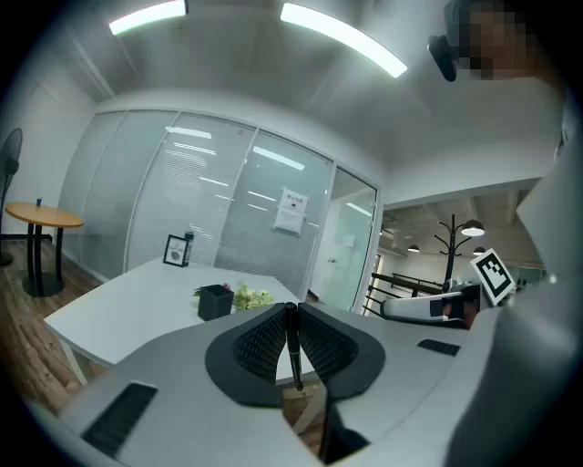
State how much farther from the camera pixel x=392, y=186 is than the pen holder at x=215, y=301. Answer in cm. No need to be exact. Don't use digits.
One hundred fifty-nine centimetres.
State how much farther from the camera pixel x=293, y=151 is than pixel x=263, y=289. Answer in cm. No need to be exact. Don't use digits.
Seventy-one centimetres.
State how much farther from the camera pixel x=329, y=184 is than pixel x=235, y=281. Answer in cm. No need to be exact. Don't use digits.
Eighty-three centimetres.
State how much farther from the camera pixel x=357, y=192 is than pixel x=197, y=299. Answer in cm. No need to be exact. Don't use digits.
One hundred sixty-six centimetres.
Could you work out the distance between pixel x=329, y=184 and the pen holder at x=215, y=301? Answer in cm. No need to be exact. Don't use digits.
One hundred seventy-seven centimetres.
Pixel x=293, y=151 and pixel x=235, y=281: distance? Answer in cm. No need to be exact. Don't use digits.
One hundred sixty-one centimetres.
